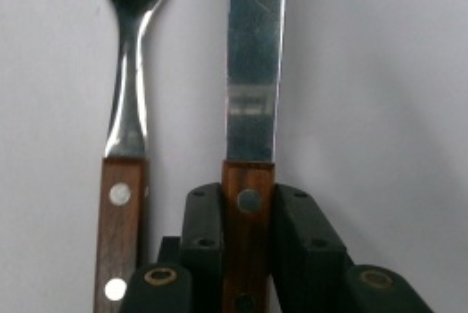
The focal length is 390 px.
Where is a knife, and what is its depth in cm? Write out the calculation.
Location: (240, 292)
Opposite edges: (222, 184), (273, 187)
Span in the image = √((273 - 222)² + (187 - 184)²) = 51 px
Physical span ≈ 1.2 cm
Depth = focal length × physical span / span in the image = 390 × 1.2 / 51 = 9.2 cm
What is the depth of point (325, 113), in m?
0.11
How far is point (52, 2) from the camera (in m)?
0.11
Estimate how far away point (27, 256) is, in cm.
11.6
